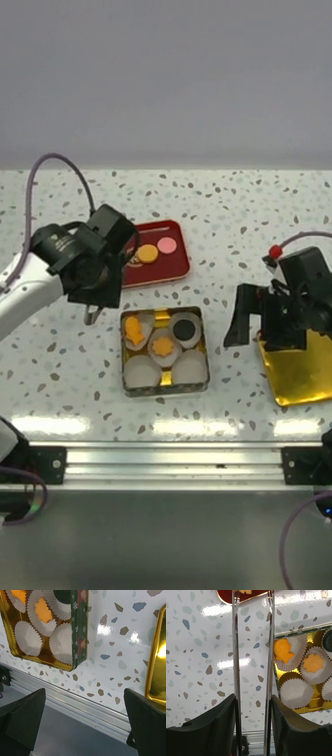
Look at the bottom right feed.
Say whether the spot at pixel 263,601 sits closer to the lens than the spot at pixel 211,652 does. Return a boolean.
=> true
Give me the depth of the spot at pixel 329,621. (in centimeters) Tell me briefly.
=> 25.9 cm from the camera.
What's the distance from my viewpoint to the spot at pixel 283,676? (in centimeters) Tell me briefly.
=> The depth is 28.4 cm.
